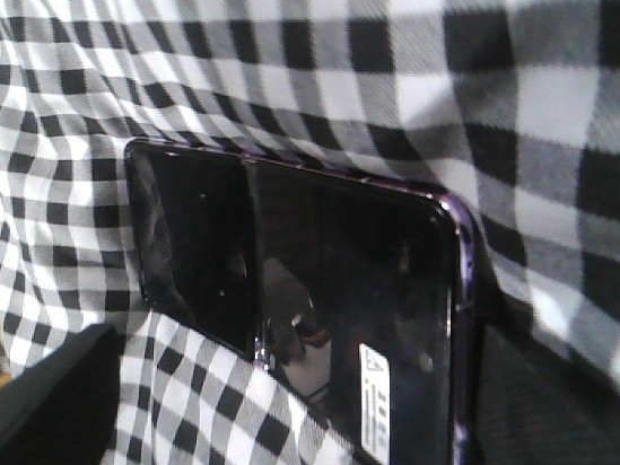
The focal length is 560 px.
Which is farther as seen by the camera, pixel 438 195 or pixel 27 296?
pixel 27 296

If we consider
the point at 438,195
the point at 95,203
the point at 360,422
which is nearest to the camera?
the point at 438,195

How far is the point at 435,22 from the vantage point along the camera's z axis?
0.286ft

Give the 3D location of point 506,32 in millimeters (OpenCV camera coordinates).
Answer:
(28, -28, 79)

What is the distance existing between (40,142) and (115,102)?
0.159ft

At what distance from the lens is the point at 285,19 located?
113mm

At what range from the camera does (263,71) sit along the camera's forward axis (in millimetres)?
128

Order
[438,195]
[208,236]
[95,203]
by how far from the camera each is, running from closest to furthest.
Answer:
1. [438,195]
2. [208,236]
3. [95,203]

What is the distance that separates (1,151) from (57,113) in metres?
0.038

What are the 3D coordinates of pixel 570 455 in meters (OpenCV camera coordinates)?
(0.036, 0.031, 0.080)

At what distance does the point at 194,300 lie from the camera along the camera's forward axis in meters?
0.220

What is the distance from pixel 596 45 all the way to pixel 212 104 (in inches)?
4.37

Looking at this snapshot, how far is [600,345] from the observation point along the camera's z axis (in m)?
0.092

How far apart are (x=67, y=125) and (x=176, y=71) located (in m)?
0.092

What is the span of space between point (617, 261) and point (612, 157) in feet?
0.053

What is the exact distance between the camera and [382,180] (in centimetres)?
12.8

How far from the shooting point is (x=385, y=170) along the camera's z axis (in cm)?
12.3

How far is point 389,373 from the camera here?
13.9cm

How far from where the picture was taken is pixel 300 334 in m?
0.169

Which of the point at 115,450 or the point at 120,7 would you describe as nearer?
the point at 120,7

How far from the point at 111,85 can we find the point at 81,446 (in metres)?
0.147

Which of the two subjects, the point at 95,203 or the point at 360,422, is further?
the point at 95,203

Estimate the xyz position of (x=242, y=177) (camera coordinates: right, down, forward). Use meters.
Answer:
(-0.021, -0.017, 0.177)
